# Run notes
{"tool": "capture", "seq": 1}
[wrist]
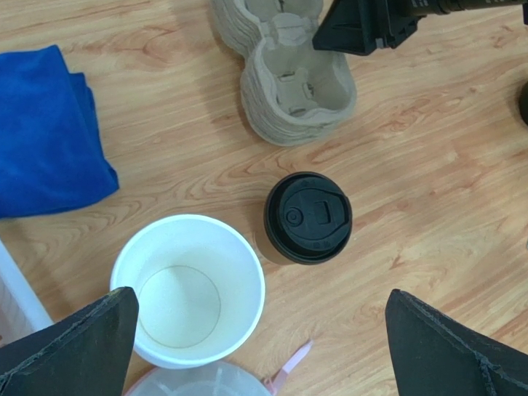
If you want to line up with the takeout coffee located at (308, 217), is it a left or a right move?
right
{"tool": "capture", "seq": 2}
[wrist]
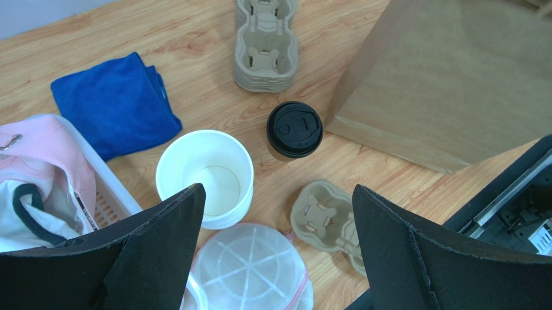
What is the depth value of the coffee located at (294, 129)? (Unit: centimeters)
41.7cm
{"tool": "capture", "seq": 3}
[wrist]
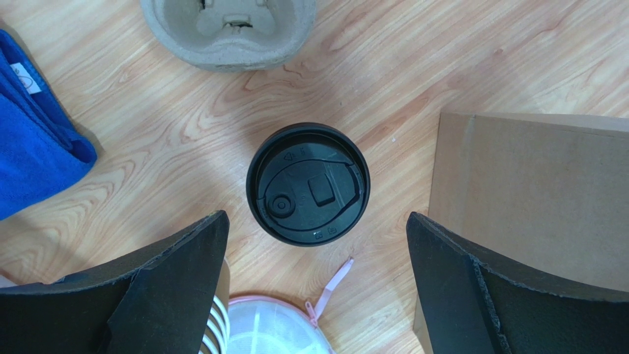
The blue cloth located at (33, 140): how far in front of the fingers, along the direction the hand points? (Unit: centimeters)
10.3cm
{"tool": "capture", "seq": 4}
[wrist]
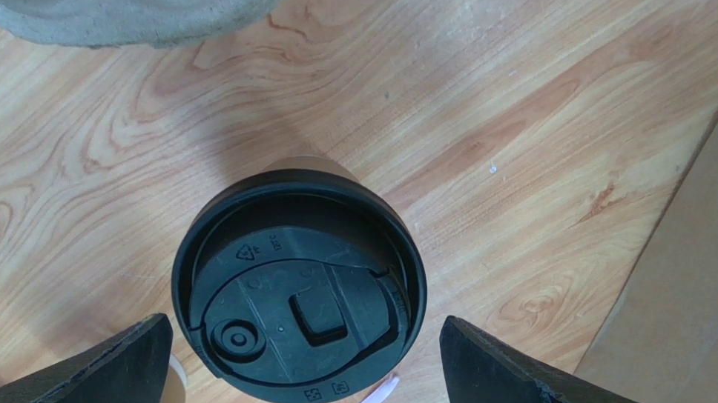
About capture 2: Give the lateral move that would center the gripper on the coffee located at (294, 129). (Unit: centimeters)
right by 2.1cm
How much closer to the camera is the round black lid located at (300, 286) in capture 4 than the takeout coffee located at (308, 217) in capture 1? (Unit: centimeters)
28.7cm
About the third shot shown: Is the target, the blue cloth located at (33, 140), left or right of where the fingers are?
left
